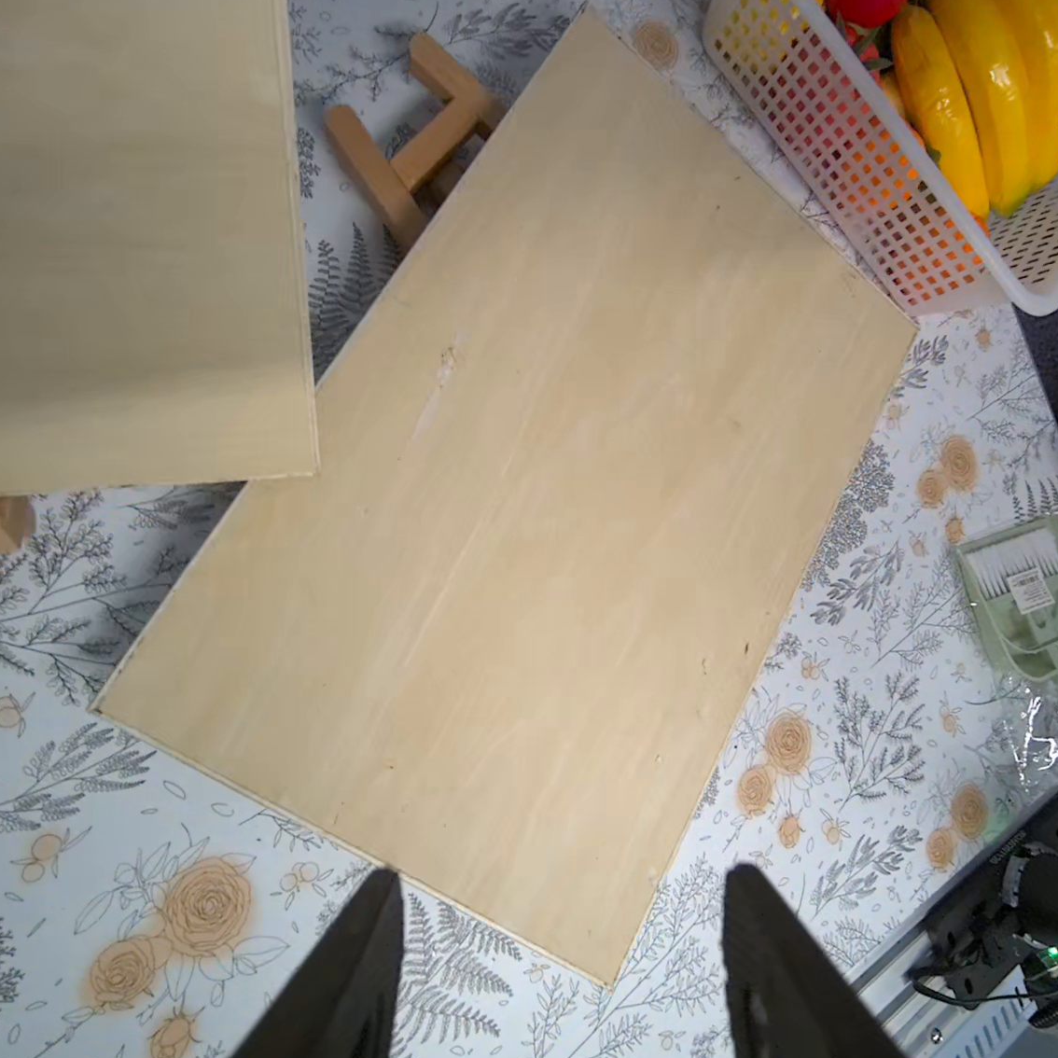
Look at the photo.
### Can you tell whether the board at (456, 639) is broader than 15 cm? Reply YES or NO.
YES

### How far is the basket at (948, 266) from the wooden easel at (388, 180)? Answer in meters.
0.40 m

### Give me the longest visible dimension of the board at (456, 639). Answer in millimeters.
436 mm

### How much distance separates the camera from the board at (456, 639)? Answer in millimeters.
327 mm

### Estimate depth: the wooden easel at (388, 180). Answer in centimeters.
38 cm

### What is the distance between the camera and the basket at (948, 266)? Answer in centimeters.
46 cm

